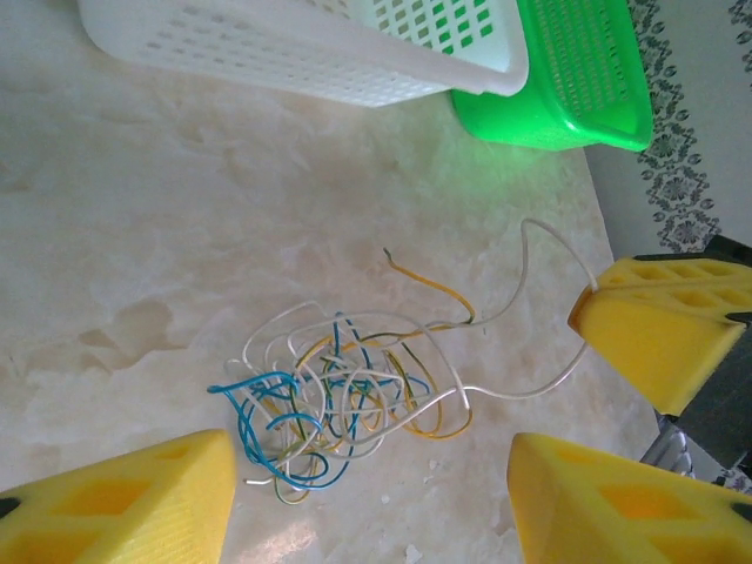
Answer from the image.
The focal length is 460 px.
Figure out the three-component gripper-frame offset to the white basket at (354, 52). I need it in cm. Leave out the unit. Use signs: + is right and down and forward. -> (-0.8, -7.5, 14.0)
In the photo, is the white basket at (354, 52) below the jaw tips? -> no
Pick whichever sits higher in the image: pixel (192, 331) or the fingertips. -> pixel (192, 331)
